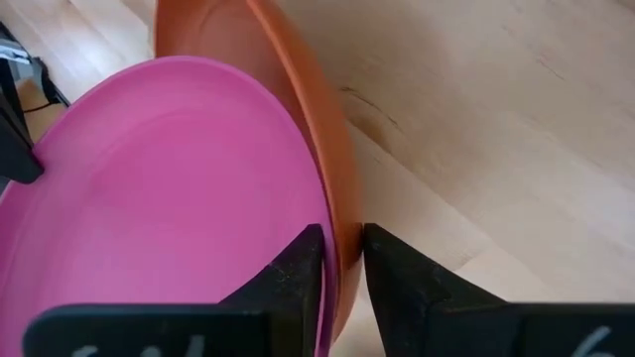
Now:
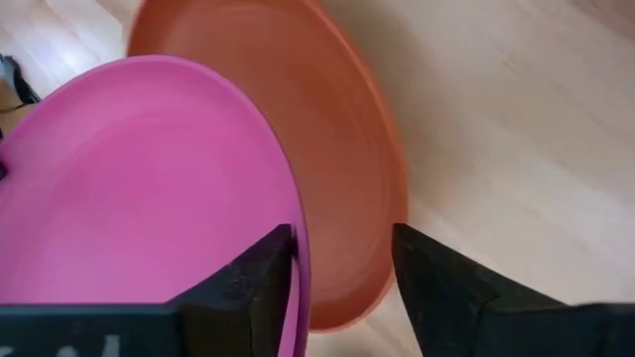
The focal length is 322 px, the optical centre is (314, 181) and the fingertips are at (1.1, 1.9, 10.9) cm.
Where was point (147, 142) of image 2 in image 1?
[177, 142]
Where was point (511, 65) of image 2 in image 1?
[544, 62]
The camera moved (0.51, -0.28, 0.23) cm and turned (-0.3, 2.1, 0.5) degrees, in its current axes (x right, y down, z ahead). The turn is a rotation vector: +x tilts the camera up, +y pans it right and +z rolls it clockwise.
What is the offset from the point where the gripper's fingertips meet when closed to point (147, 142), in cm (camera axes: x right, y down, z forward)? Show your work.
In image 1: (177, 142)
Lens distortion: small
With the camera's turn undone = (177, 142) rotated by (0.3, -2.1, -0.5) degrees = (162, 141)
Disparity in x = 162 − 147 = 15 px
Pixels from centre = 162 − 314 = -152 px
Depth = (focal length × move right − pixels from centre × move ahead) ÷ disparity = (322 × 0.51 − (-152) × 0.23) ÷ 15 = (164.22 − (-34.96)) ÷ 15 = 199.18 ÷ 15 = 13.3 cm
Right of the camera = (x − centre x) × depth ÷ focal length = (147 − 314) × 13.3 ÷ 322 = -6.9 cm
Down from the camera = (y − centre y) × depth ÷ focal length = (142 − 181) × 13.3 ÷ 322 = -1.6 cm
From the fingertips = (right, down, depth) − fingertips = (-6.9, -1.6, 13.3) − (1.1, 1.9, 10.9) = (-8.0, -3.5, 2.4) cm
Between the fingers? no
